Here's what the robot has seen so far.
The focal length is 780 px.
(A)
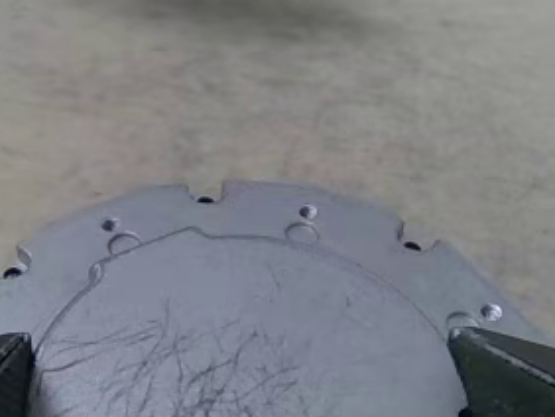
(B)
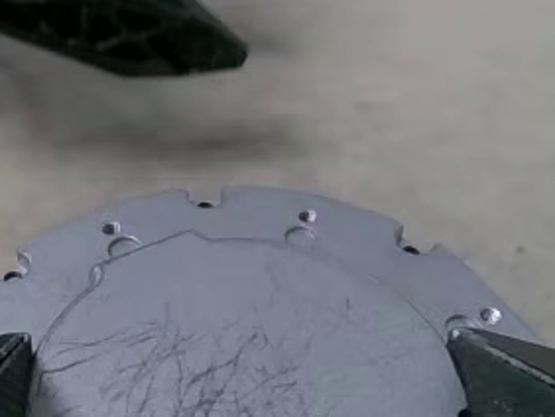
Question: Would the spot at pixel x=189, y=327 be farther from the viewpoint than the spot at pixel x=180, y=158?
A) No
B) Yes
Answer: A

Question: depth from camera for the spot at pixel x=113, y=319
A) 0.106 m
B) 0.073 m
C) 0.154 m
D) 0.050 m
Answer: A

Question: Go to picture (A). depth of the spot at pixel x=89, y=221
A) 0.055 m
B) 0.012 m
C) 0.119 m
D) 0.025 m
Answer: C

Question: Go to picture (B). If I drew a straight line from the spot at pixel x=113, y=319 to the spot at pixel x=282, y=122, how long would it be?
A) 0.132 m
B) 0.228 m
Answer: A

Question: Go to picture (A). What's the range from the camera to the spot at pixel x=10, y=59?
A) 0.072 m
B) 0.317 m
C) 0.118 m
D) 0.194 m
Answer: D

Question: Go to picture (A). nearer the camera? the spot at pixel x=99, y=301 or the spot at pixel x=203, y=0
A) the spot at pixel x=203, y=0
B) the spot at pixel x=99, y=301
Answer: B

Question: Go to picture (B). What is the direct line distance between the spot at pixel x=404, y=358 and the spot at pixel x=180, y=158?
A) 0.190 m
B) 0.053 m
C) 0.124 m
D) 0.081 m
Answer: C

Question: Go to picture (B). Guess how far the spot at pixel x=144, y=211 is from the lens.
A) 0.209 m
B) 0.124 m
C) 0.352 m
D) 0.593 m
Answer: B

